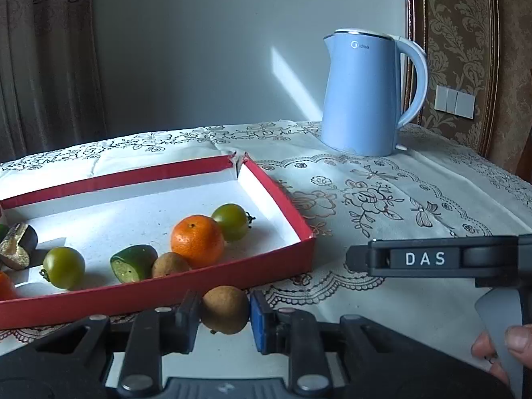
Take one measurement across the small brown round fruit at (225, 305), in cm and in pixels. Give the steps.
True size ≈ 2.2 cm
Opposite edges: (225, 285), (225, 334)
Apparent size = 334 − 285 = 49 px
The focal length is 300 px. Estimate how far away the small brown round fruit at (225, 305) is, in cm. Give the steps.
Distance from the camera = focal length × true size / apparent size = 300 × 2.2 / 49 = 13.5 cm
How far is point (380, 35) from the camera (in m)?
0.384
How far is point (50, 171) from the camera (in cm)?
45.0
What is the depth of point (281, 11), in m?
0.853
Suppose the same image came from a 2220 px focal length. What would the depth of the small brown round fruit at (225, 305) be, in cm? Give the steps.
Distance from the camera = focal length × true size / apparent size = 2220 × 2.2 / 49 = 99.7 cm
